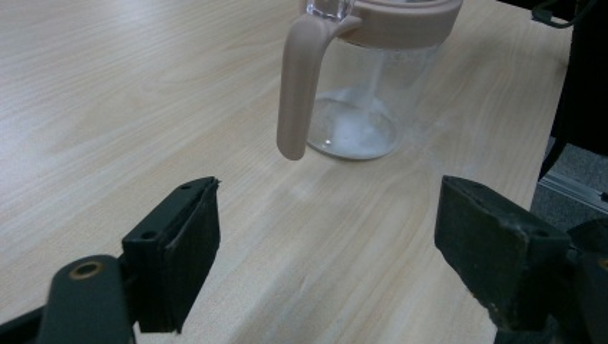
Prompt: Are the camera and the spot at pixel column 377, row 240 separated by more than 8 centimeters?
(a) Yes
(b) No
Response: a

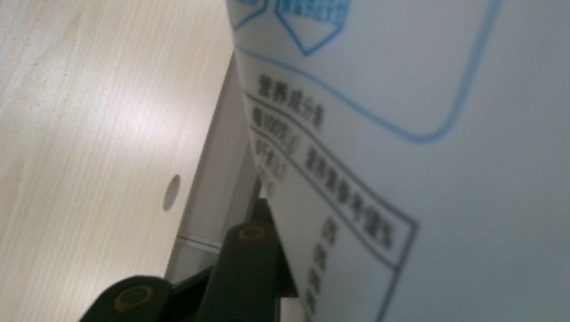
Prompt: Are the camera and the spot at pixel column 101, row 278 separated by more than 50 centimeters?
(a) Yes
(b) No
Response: b

